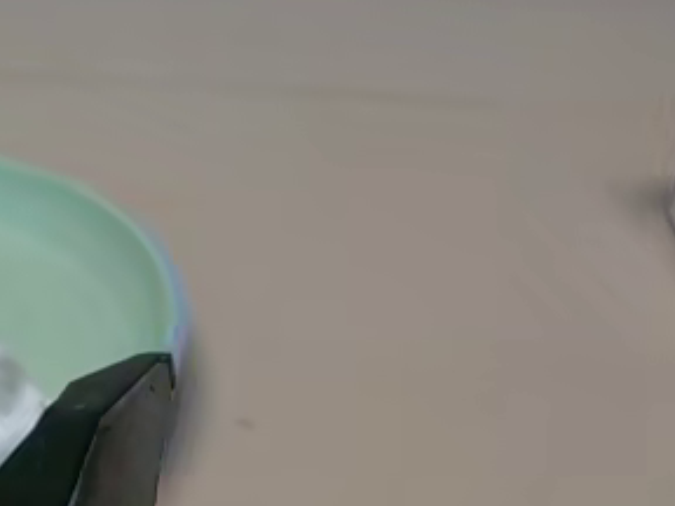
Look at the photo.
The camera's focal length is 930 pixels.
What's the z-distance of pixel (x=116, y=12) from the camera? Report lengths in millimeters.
Somewhere near 541 mm.

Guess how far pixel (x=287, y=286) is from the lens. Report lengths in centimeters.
Roughly 27.9 cm.

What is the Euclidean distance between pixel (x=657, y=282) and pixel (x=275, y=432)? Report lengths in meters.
I get 0.139 m.

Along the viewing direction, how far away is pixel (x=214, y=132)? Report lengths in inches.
That's 15.2 in.

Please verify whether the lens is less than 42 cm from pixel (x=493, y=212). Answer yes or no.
yes

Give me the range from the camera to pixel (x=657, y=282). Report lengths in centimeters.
Depth: 29.0 cm.

